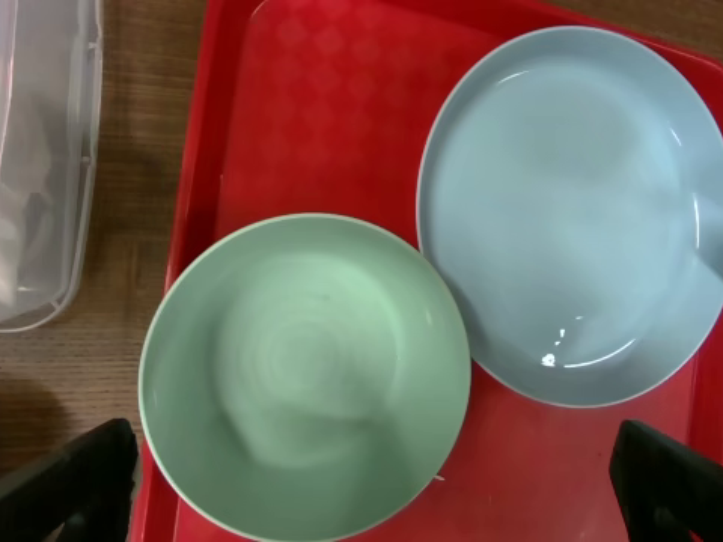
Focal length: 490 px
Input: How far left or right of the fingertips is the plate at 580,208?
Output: Something like 10.7 centimetres to the right.
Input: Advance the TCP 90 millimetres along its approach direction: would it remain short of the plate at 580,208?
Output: Yes.
